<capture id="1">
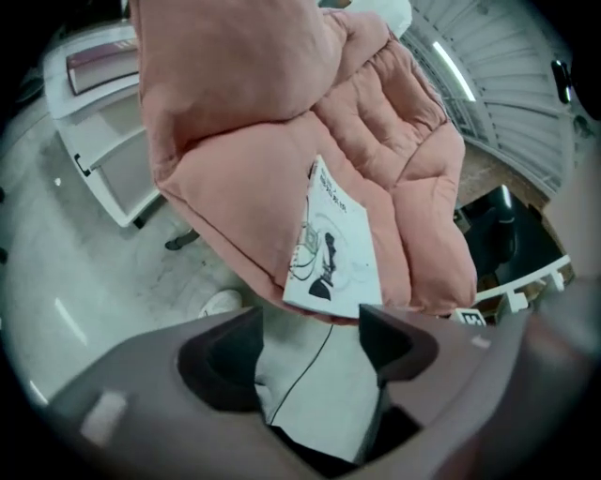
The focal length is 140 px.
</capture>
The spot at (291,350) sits 49.4 centimeters from the camera.
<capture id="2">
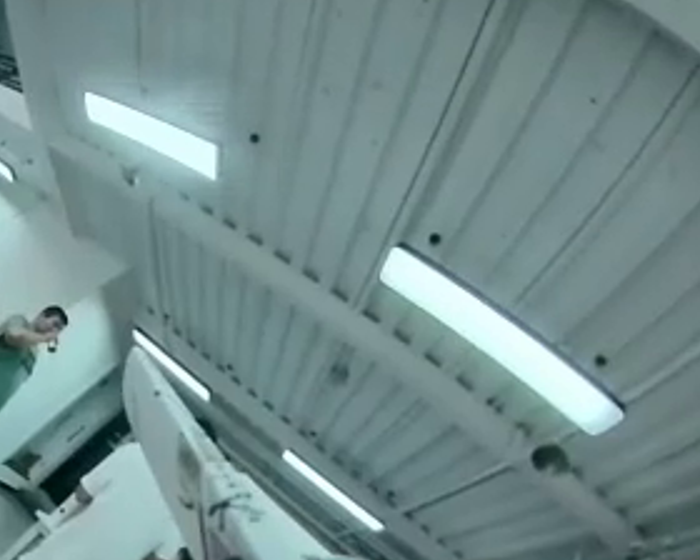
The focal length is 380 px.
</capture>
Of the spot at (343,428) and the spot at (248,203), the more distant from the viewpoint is the spot at (343,428).
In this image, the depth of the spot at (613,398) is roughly 142.5 centimeters.
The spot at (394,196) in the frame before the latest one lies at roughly 39.0 centimeters from the camera.
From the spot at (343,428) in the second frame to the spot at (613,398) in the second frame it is 240.4 centimeters.
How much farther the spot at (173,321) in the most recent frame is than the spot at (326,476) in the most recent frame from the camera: 69.7 centimeters.
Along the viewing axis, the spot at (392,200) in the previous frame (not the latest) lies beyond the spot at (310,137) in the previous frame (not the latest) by 17.4 centimeters.
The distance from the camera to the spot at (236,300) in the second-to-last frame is 40.4 centimeters.
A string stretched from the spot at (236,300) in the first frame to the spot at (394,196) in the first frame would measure 59.7 centimeters.
